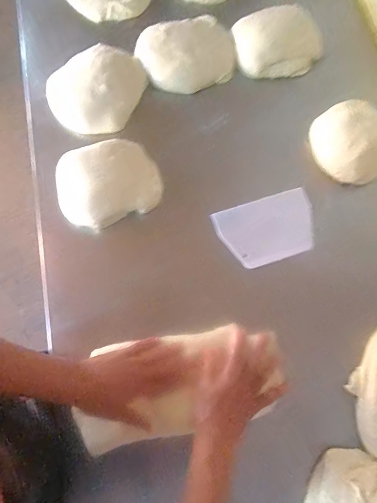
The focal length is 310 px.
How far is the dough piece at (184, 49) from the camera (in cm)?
64.7
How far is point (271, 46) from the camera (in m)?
0.625
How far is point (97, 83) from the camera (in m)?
0.584
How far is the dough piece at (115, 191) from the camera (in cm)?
56.7
